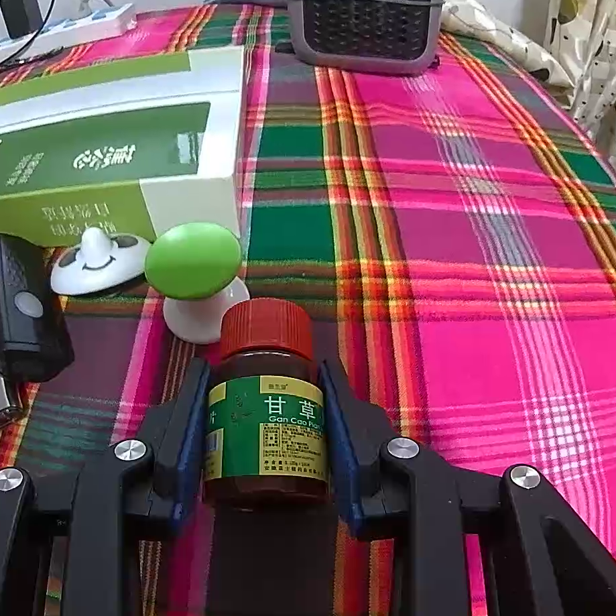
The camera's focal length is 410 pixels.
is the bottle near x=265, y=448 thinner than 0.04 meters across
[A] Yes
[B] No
[A]
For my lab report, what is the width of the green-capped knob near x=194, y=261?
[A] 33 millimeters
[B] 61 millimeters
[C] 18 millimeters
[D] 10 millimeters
[A]
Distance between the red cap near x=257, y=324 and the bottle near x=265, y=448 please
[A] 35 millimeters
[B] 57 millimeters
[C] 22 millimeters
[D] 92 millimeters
[A]
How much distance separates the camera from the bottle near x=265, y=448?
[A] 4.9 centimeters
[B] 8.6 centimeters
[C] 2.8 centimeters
[B]
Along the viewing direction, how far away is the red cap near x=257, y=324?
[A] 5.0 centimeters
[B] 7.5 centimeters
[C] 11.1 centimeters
[C]
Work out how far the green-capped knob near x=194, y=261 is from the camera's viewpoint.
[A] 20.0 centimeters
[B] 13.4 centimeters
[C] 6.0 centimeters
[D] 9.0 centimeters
[B]
